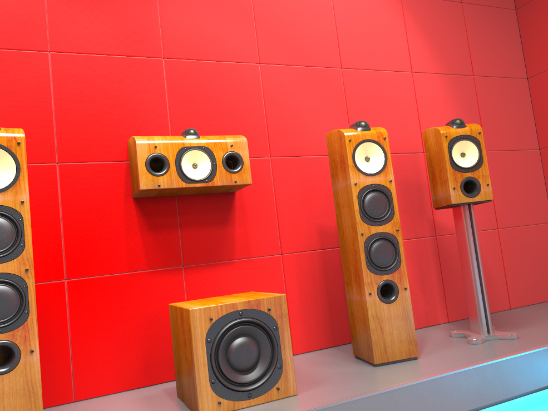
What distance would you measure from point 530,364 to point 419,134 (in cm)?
144

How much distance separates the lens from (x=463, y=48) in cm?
318

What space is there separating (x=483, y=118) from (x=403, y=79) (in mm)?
647

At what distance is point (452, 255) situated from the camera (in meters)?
2.92

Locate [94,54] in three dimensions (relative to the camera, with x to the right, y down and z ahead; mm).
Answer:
(-819, -688, 2253)

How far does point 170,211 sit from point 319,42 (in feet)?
4.16

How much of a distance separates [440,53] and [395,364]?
78.7 inches

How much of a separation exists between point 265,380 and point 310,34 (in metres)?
1.87

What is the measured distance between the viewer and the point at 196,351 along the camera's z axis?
1.65 m

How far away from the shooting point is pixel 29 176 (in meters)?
2.08

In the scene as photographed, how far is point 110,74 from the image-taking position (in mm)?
2266

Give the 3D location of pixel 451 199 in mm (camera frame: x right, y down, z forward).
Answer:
(830, -29, 2300)

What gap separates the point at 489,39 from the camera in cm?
329

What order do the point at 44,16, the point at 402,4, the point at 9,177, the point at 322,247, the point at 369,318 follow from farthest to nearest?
1. the point at 402,4
2. the point at 322,247
3. the point at 44,16
4. the point at 369,318
5. the point at 9,177

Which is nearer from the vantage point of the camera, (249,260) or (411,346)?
(411,346)

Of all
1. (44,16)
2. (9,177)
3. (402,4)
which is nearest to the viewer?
(9,177)

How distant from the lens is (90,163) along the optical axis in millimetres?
2182

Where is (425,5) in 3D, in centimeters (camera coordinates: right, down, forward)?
(95, -126, 310)

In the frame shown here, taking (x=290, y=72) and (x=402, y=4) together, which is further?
(x=402, y=4)

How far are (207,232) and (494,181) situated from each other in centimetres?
191

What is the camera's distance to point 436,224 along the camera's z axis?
2899mm

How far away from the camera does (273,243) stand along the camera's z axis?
2.47 m

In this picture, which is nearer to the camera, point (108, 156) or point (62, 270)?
point (62, 270)
